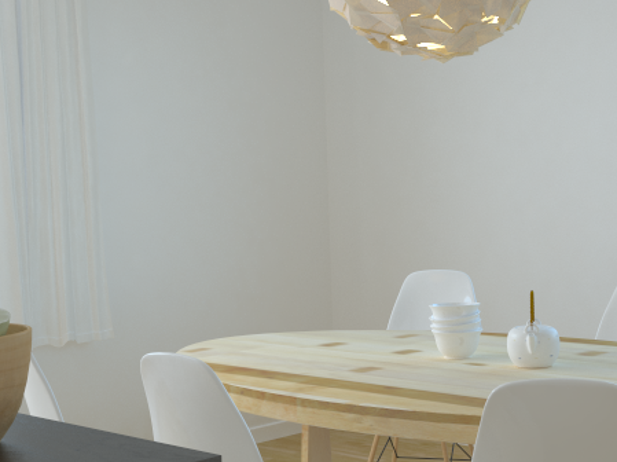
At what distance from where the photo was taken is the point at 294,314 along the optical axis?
20.0 ft

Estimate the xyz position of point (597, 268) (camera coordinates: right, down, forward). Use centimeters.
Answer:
(122, 16, 504)

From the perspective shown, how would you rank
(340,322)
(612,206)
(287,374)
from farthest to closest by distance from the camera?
(340,322), (612,206), (287,374)

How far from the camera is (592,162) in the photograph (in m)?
5.03

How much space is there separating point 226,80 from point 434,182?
1.10 metres

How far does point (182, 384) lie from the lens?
2.66 m

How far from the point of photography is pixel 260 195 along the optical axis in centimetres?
595

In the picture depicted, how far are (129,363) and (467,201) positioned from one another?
167 cm

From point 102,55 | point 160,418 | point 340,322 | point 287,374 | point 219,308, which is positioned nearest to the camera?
point 160,418

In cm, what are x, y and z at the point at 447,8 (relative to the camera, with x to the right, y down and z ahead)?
(36, -58, 314)

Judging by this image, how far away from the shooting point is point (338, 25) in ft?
20.1

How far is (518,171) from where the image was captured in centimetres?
532

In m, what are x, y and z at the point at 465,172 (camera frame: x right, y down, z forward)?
(0.72, -0.27, 5.56)

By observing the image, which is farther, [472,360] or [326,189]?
[326,189]

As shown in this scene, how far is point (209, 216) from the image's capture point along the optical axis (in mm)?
5744

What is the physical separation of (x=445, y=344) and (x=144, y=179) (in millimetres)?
2342

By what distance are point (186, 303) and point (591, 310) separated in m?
1.84

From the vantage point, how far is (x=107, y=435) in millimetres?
1596

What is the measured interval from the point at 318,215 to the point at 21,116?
1.74m

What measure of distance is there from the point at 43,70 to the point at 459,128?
1843mm

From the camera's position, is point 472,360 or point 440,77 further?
point 440,77

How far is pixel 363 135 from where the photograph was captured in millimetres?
6034
